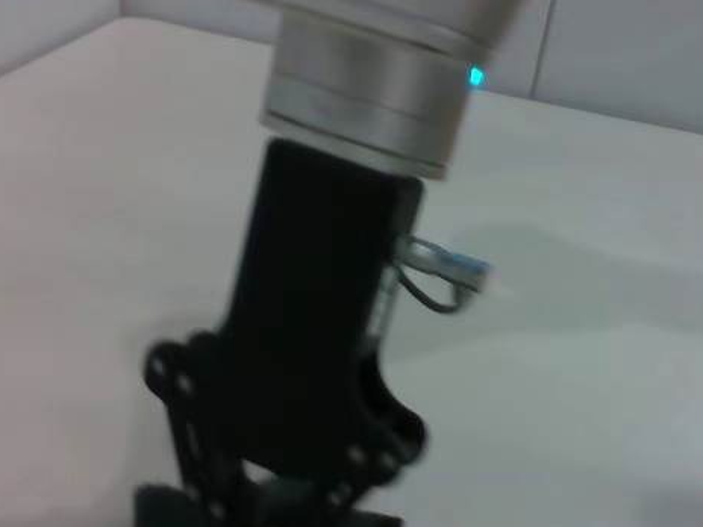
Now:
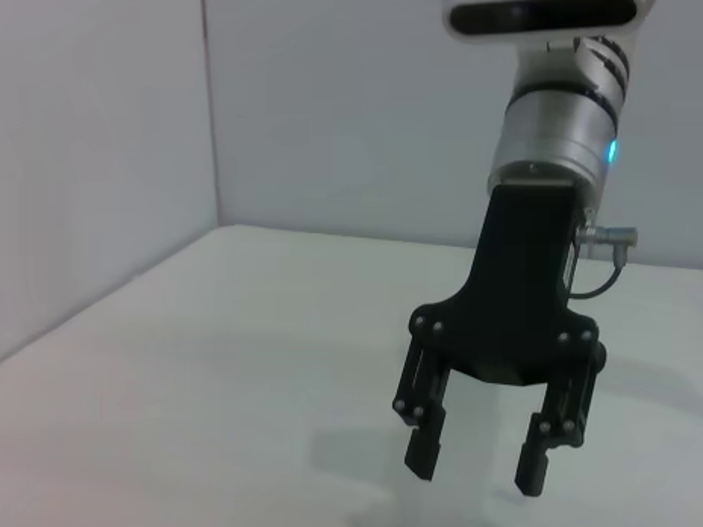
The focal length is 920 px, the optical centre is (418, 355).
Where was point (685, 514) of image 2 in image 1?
[608, 384]
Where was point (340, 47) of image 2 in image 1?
out of view
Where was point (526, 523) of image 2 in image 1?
[442, 383]
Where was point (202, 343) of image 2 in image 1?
[92, 150]
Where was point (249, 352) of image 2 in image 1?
[146, 166]
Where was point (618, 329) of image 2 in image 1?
[555, 180]
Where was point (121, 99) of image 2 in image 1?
out of view
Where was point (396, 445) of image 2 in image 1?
hidden
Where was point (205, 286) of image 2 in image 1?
[100, 86]
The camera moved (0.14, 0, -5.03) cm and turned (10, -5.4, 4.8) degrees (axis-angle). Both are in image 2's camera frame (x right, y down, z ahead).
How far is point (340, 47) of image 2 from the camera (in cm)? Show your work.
In image 1: out of view, so can't triangulate
Depth ≈ 86.0 cm
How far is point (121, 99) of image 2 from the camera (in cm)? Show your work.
In image 1: out of view, so can't triangulate
Depth ≈ 75.7 cm
